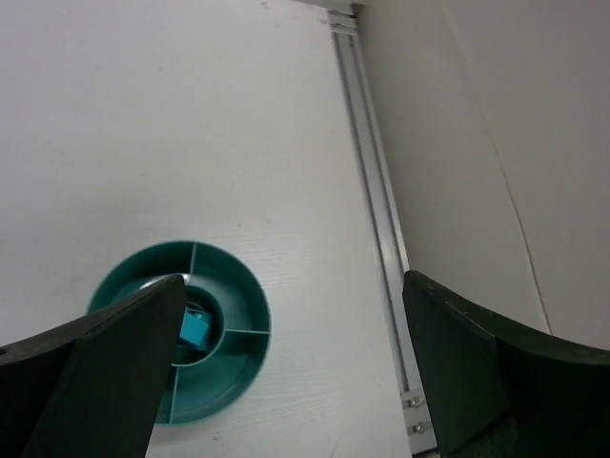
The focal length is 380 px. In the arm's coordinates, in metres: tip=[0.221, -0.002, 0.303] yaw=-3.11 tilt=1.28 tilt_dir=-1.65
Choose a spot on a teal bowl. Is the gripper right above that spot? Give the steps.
Teal bowl: pixel (206, 382)
Spot straight below the gripper: (218, 342)
Error right in the image ≈ -0.008 m
Error up in the image ≈ -0.037 m
Image right, in the arm's axes = (cos(yaw), sin(yaw)) = (cos(-3.11), sin(-3.11)) = (-1.000, -0.032)
Image up, in the arm's axes = (-sin(yaw), cos(yaw)) = (0.032, -1.000)
Move = error right · image right + error up · image up = -0.008 · (-1.000, -0.032) + (-0.037) · (0.032, -1.000) = (0.007, 0.037) m
Target = tip + move = (0.221, -0.002) + (0.007, 0.037) = (0.228, 0.035) m
Distance to move = √(0.007² + 0.037²) = 0.038 m
Lined up (within 0.02 m)? 0.038 ≥ 0.02, so no
